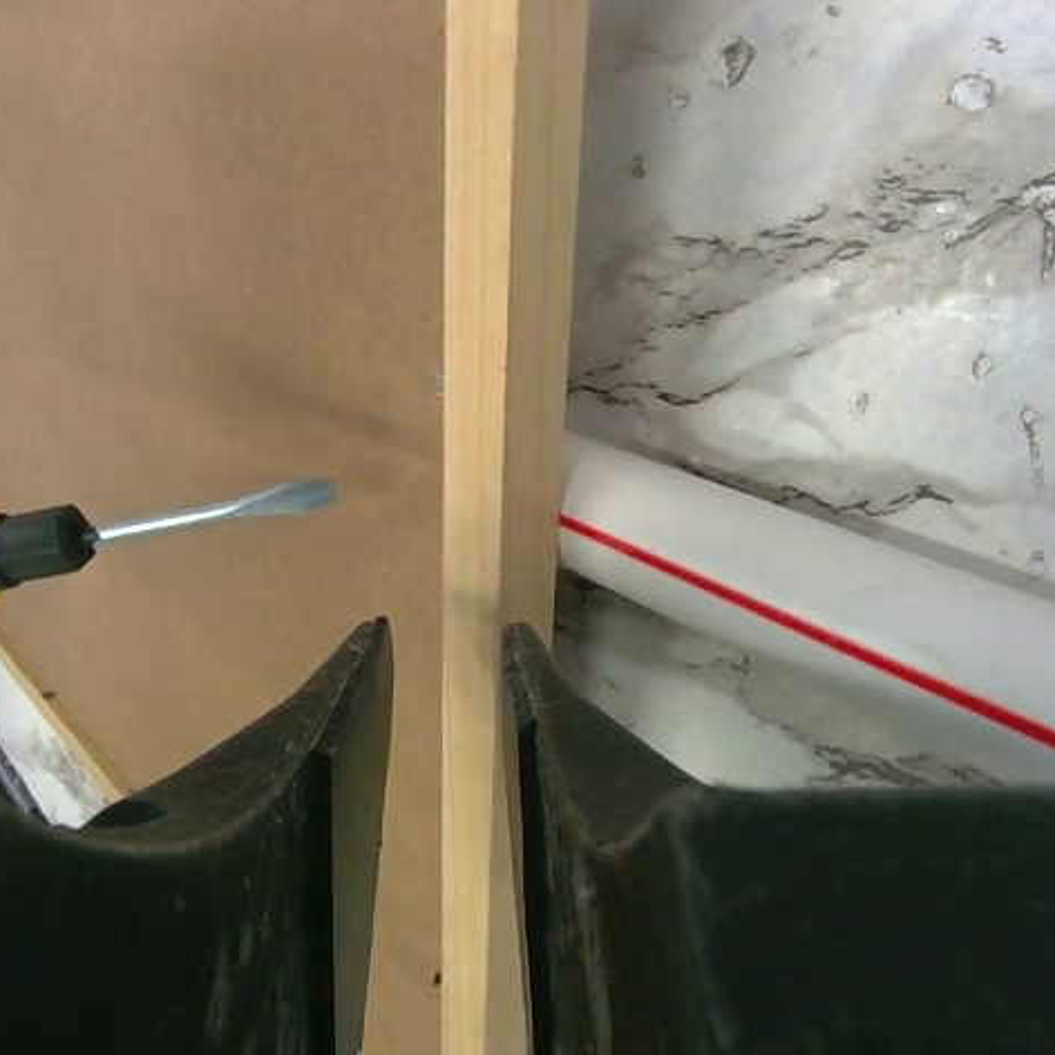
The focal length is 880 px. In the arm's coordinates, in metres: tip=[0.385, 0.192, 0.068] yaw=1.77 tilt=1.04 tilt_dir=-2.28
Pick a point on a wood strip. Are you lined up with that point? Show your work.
Wood strip: pixel (512, 32)
Spot straight below the gripper: (634, 594)
Offset right in the image ≈ 0.019 m (as if seen from straight overhead; perspective puts the point's pixel left of the landing spot)
Offset up in the image ≈ 0.092 m
Image right, in the arm's axes = (cos(yaw), sin(yaw)) = (cos(1.77), sin(1.77)) = (-0.198, 0.980)
Image up, in the arm's axes = (-sin(yaw), cos(yaw)) = (-0.980, -0.198)
Move = offset right · image right + offset up · image up = 0.019 · (-0.198, 0.980) + 0.092 · (-0.980, -0.198) = (-0.094, 0.000) m
New position = tip + move = (0.385, 0.192) + (-0.094, 0.000) = (0.291, 0.192) m
Length of the move = √((-0.094)² + 0.000²) = 0.094 m
Lined up (within 0.02 m)? 0.094 ≥ 0.02, so no
